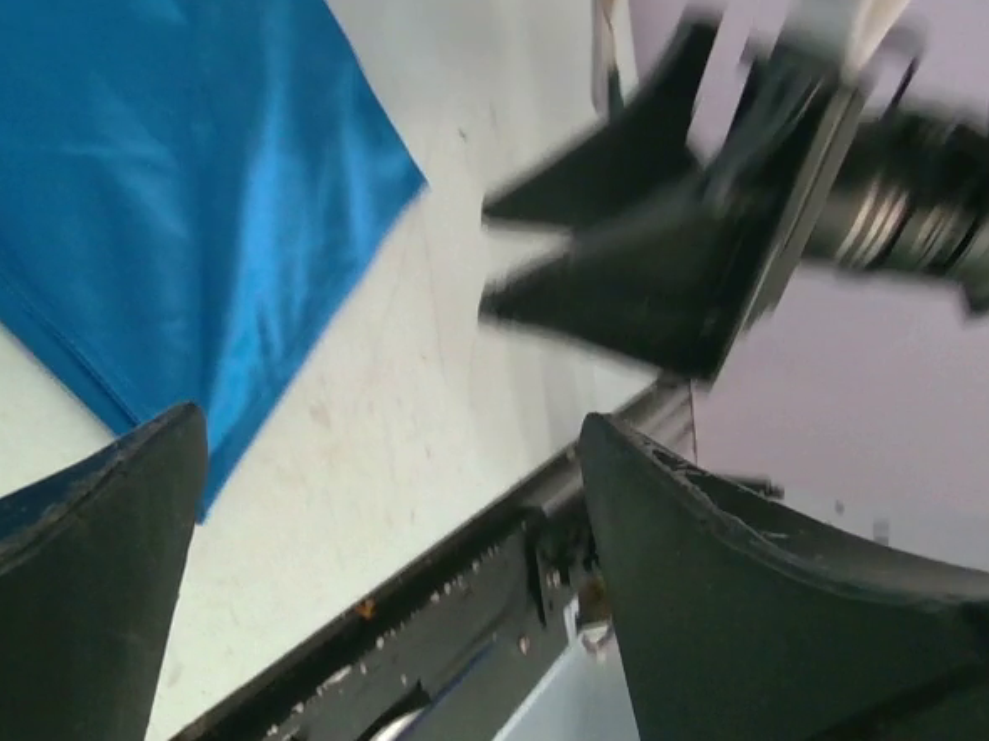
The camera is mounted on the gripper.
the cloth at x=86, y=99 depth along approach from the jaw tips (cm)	16.3
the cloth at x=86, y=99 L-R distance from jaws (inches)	left: 4.6
